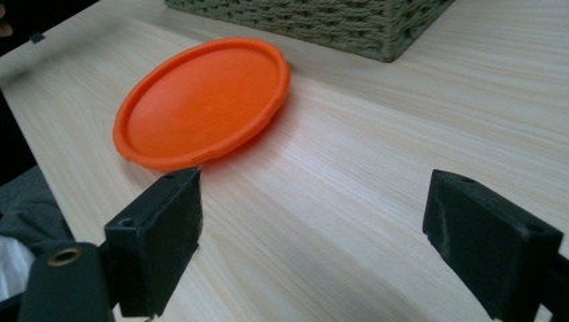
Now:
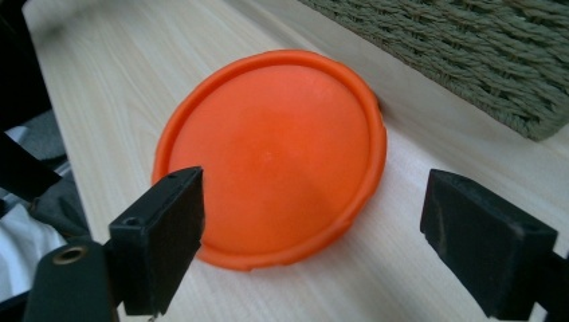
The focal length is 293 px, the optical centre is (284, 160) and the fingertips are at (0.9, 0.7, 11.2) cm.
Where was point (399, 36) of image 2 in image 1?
[295, 20]
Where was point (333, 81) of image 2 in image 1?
[253, 52]
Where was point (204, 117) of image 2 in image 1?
[155, 94]
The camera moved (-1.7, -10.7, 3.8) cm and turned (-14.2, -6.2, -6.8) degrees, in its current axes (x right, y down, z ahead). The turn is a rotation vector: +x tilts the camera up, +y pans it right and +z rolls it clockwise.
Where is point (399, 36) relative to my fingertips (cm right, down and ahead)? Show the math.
Same point in image 1: (295, 20)
Lens distortion: small
Without the rotation = (295, 20) rotated by (14.2, 6.2, 6.8) degrees = (356, -82)
Parallax in y = -82 − 36 = -118 px
Pixels from centre = -82 − 160 = -242 px
Depth = (focal length × move down − pixels from centre × move ahead) ÷ parallax = (293 × (-10.7) − (-242) × 3.8) ÷ (-118) = (-3135.1 − (-919.6)) ÷ (-118) = -2215.5 ÷ (-118) = 18.8 cm
Right of the camera = (x − centre x) × depth ÷ focal length = (399 − 284) × 18.8 ÷ 293 = 7.4 cm
Down from the camera = (y − centre y) × depth ÷ focal length = (36 − 160) × 18.8 ÷ 293 = -8.0 cm
Offset = (right, down, depth) − fingertips = (7.4, -8.0, 18.8) − (0.9, 0.7, 11.2) = (6.5, -8.7, 7.6) cm
Is that point where the fingertips would close? no
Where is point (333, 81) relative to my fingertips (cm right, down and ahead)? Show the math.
Same point in image 1: (253, 52)
Lens distortion: small
Without the rotation = (253, 52) rotated by (14.2, 6.2, 6.8) degrees = (302, -42)
Parallax in y = -42 − 81 = -123 px
Pixels from centre = -42 − 160 = -202 px
Depth = (focal length × move down − pixels from centre × move ahead) ÷ parallax = (293 × (-10.7) − (-202) × 3.8) ÷ (-123) = (-3135.1 − (-767.6)) ÷ (-123) = -2367.5 ÷ (-123) = 19.2 cm
Right of the camera = (x − centre x) × depth ÷ focal length = (333 − 284) × 19.2 ÷ 293 = 3.2 cm
Down from the camera = (y − centre y) × depth ÷ focal length = (81 − 160) × 19.2 ÷ 293 = -5.2 cm
Offset = (right, down, depth) − fingertips = (3.2, -5.2, 19.2) − (0.9, 0.7, 11.2) = (2.3, -5.9, 8.0) cm
Is that point where the fingertips would close? no
